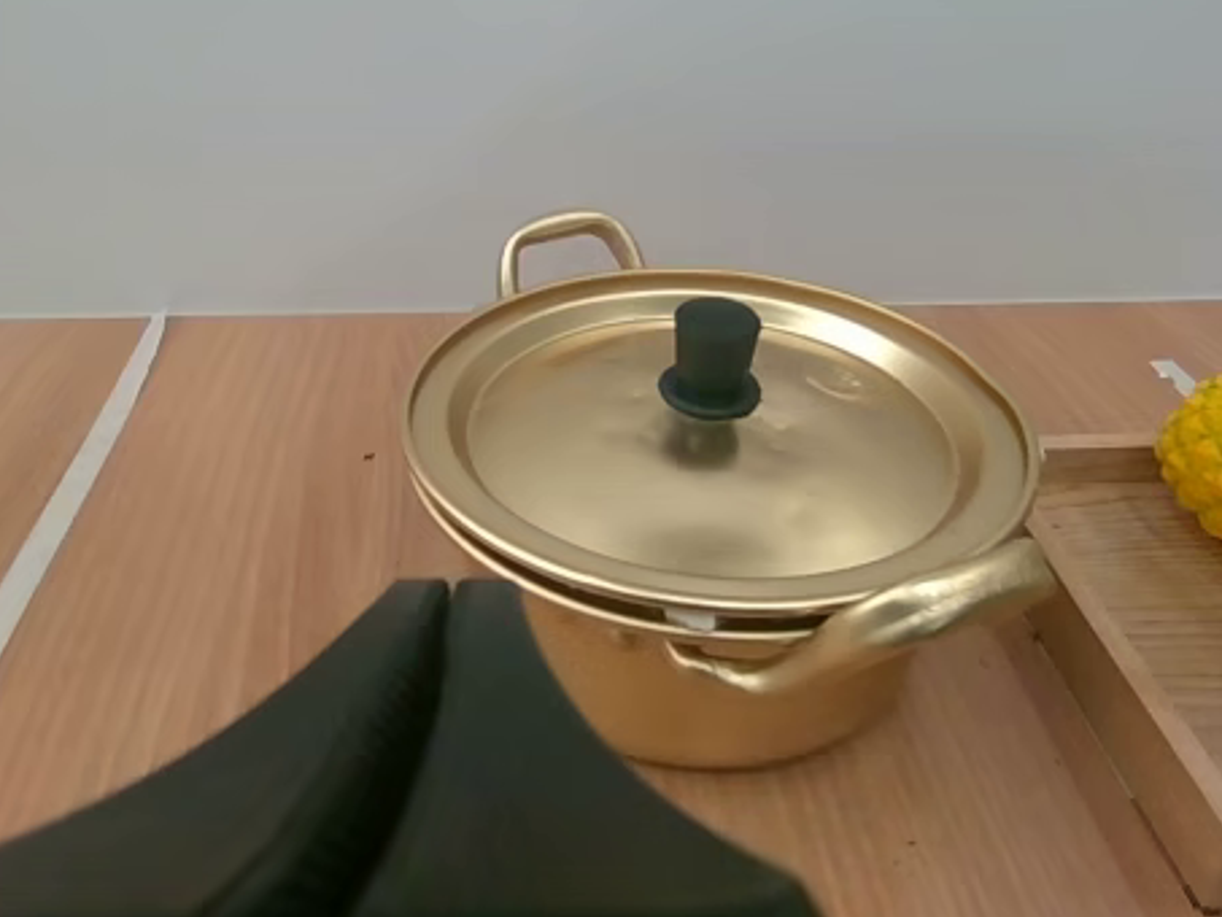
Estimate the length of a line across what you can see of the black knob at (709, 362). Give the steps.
Actual size ≈ 3.3 cm
Edge pixels: (709, 298), (709, 419)
Size in the image = 419 − 298 = 121 px
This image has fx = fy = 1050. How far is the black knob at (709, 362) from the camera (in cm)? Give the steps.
Depth = focal length × actual size ÷ size in the image = 1050 × 3.3 ÷ 121 = 28.6 cm
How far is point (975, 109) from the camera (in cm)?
46.1
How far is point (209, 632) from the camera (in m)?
0.316
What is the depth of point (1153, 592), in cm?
32.2
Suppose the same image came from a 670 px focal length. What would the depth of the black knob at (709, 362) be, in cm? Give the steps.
Depth = focal length × actual size ÷ size in the image = 670 × 3.3 ÷ 121 = 18.3 cm
